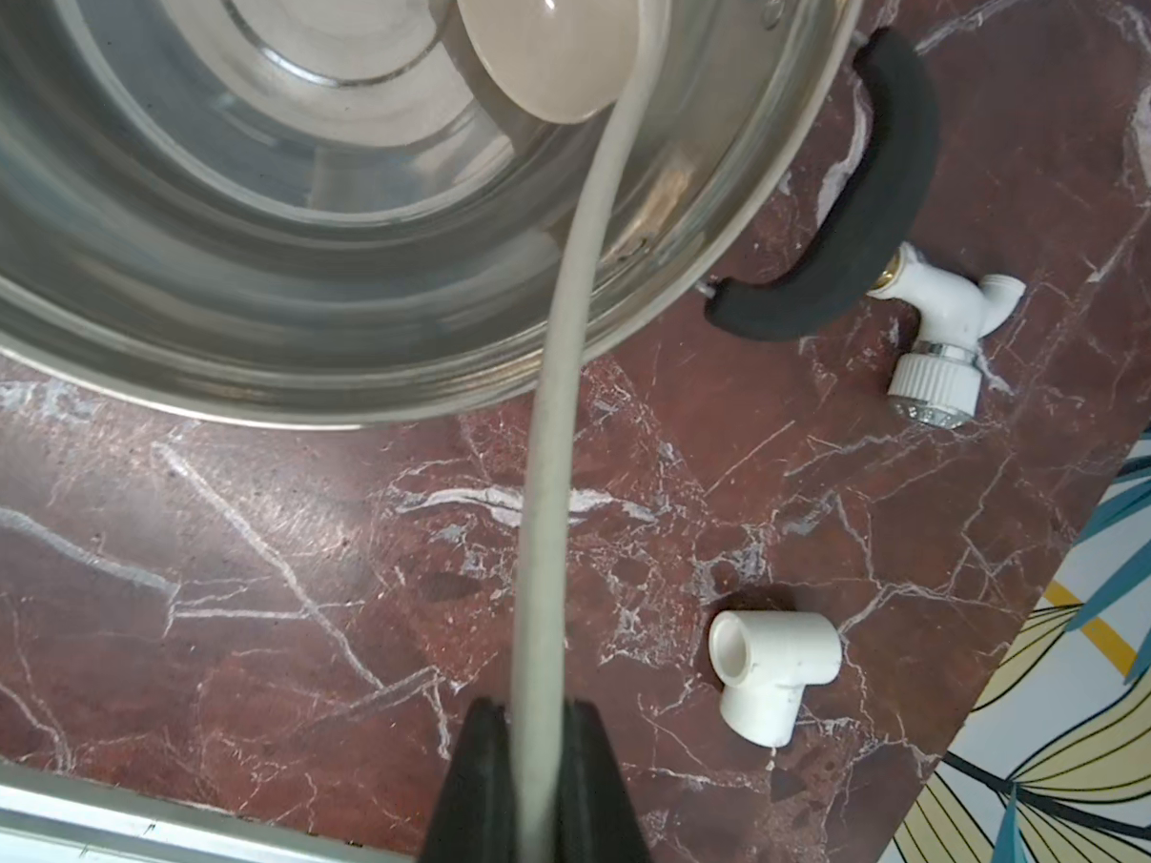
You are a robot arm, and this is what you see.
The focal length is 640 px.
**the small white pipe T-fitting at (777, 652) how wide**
2.4 inches

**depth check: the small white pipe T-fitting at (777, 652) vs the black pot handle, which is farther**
The small white pipe T-fitting

